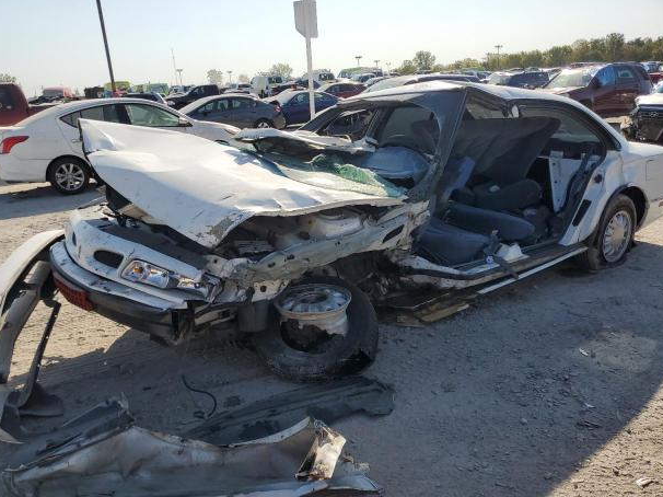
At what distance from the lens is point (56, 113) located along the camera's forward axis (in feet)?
29.9

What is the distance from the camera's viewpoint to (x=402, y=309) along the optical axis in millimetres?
3854

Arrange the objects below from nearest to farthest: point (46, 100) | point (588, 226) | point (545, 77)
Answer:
point (588, 226), point (545, 77), point (46, 100)

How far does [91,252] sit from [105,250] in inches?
4.4

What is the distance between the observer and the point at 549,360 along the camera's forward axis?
11.5 ft

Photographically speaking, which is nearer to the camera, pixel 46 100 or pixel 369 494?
pixel 369 494

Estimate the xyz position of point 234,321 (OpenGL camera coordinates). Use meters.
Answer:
(-0.56, -0.42, -3.10)

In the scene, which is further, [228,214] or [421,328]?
[421,328]

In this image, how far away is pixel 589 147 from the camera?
16.2 ft

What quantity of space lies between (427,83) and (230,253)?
245 cm

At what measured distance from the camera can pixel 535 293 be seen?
4582 millimetres

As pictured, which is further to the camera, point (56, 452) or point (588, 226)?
point (588, 226)

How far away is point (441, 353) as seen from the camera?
3615mm

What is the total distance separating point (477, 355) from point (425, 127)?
1.88 meters

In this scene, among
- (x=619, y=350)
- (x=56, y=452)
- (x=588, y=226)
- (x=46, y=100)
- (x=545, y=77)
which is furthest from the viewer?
(x=46, y=100)

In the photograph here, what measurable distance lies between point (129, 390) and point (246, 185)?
4.74 ft

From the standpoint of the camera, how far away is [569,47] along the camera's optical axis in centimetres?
6113

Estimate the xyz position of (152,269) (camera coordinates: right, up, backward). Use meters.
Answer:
(-0.92, -0.11, -2.77)

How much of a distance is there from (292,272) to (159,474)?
1178 millimetres

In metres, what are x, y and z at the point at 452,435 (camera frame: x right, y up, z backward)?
(0.63, -0.96, -2.79)

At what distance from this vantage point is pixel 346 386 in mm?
3125

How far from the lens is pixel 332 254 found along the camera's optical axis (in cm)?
307

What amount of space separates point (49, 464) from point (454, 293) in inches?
111
